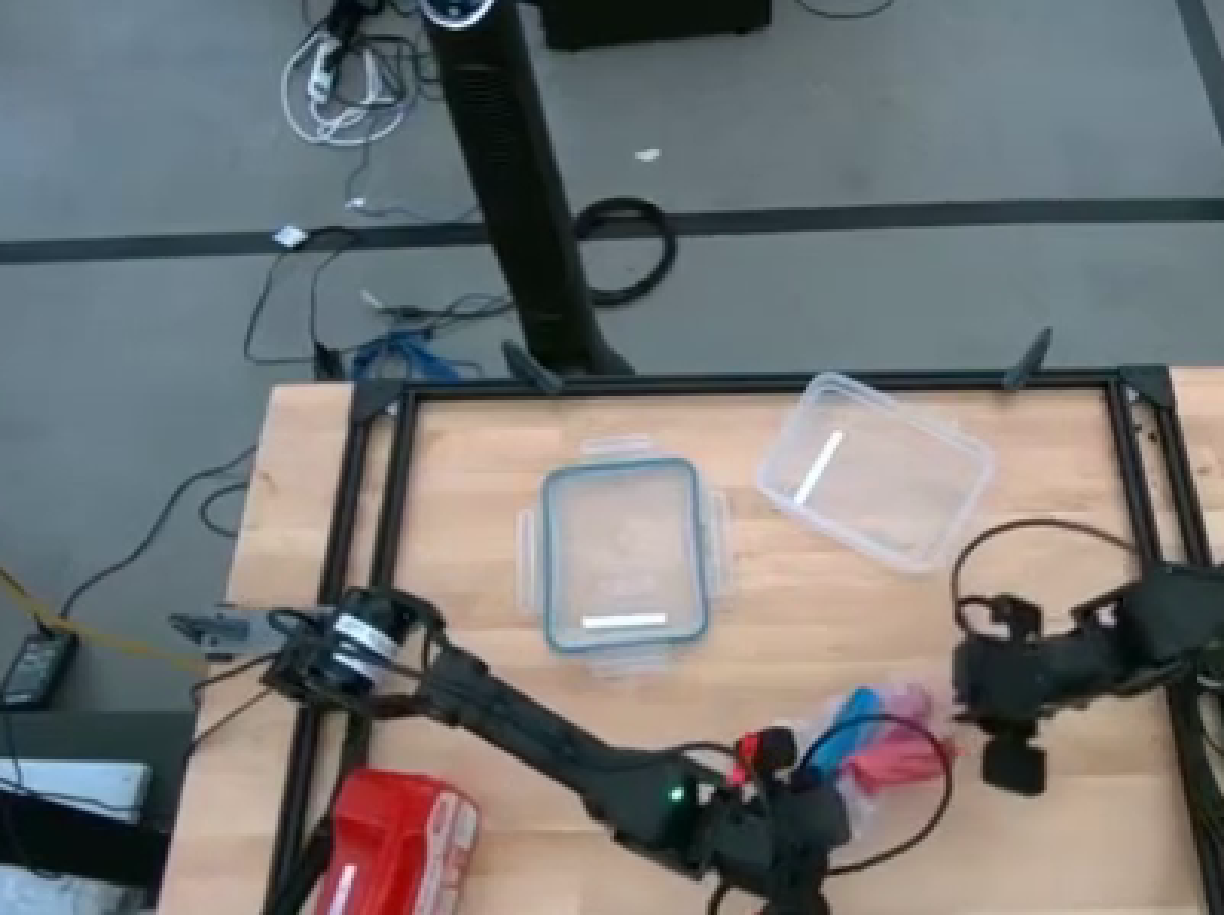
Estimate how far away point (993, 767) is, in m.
0.85
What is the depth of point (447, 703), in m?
0.67
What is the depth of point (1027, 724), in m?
0.89
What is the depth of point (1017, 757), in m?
0.86
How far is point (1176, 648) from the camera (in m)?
0.74
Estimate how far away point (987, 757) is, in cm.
86.2
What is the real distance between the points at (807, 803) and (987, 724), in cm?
19.2
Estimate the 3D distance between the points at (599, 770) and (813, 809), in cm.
19.9
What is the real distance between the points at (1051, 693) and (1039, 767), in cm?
14.0
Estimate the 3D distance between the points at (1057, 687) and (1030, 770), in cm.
13.4
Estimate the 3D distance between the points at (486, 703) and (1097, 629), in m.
0.47
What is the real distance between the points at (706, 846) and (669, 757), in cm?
7.2
